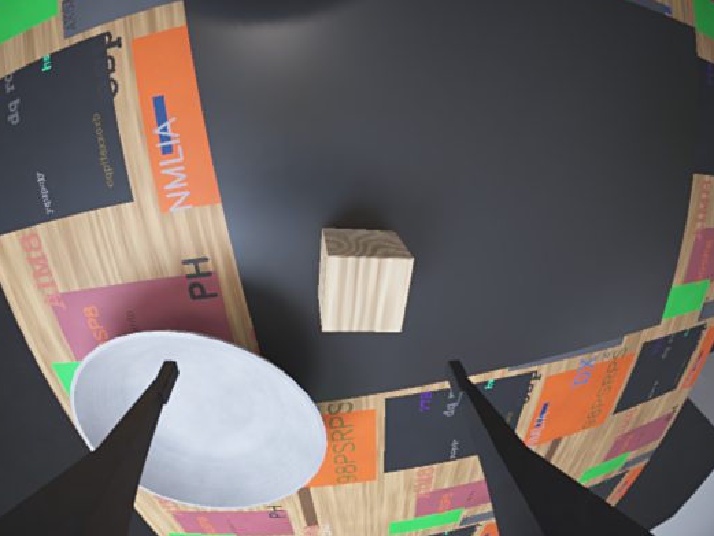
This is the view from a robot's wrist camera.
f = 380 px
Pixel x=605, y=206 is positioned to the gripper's right.
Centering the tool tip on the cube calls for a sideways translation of 2.6 centimetres right.
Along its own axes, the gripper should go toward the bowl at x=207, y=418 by 8.6 centimetres left and 13.2 centimetres down.
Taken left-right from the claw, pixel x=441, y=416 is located 11.0 centimetres right.
